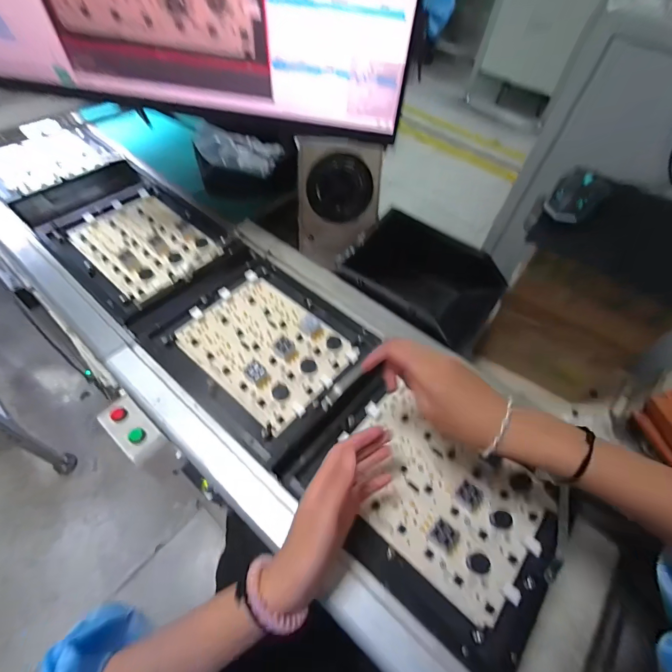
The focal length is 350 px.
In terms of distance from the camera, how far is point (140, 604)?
2.983 ft

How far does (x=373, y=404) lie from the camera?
0.445 meters

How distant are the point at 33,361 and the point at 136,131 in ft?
3.300

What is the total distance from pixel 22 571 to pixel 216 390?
0.993 metres

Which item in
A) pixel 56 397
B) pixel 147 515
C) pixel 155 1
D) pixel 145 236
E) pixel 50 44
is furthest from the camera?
pixel 56 397

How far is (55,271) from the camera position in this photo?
1.744 feet

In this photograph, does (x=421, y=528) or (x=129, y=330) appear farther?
(x=129, y=330)

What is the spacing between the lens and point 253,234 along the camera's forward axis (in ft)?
2.033

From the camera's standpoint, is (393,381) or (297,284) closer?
(393,381)

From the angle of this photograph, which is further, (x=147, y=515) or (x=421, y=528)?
(x=147, y=515)

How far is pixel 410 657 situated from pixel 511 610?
0.353 feet

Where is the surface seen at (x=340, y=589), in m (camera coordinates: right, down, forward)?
(0.004, 0.243, 0.338)

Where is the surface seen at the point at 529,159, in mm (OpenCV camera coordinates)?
(377, -344, 685)

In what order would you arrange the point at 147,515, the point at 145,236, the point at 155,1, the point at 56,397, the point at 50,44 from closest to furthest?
the point at 155,1 < the point at 50,44 < the point at 145,236 < the point at 147,515 < the point at 56,397

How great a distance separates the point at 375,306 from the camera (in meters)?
0.548

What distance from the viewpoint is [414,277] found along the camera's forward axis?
63.1 cm

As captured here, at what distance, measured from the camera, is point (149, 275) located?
1.837 feet

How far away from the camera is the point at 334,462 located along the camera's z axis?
31.2 centimetres

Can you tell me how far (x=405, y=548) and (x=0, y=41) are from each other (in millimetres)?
734

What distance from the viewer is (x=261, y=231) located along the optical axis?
62.1cm

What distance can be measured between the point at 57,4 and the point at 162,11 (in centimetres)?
11.6

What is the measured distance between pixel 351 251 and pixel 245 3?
0.307 meters

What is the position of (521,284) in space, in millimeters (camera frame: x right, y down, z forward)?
(270, -75, 512)
